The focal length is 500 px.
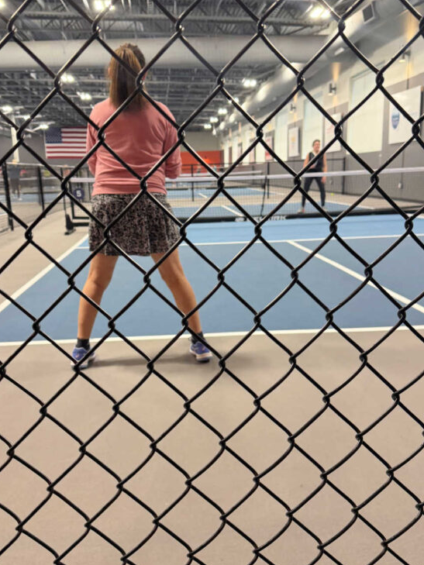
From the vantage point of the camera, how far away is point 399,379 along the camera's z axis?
2611mm

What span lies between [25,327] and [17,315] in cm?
35

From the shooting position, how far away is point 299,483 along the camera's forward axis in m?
1.80

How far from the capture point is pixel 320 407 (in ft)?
7.68

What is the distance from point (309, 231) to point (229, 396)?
5.96m

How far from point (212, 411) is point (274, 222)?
23.9 ft

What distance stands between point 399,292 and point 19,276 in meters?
3.79

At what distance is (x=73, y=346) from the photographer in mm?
3115

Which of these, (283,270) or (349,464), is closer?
(349,464)

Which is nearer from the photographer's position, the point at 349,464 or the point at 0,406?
the point at 349,464

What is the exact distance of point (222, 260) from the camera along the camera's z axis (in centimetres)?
586

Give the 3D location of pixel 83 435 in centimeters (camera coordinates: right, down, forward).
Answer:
(-56, 66, 211)

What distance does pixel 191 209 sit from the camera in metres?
12.1

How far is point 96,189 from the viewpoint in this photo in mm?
2498

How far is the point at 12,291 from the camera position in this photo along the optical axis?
4.65 m

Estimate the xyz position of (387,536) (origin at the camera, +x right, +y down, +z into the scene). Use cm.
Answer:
(55, 80, 157)

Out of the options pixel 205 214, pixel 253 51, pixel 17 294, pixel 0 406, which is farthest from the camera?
pixel 253 51

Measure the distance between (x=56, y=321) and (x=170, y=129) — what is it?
5.86ft

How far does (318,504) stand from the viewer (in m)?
1.71

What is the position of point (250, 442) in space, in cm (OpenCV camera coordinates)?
(16, 66, 205)

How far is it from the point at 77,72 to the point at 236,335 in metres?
18.1

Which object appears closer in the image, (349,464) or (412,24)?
(349,464)

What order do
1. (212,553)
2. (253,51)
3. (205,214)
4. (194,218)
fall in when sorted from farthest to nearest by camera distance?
(253,51)
(205,214)
(212,553)
(194,218)
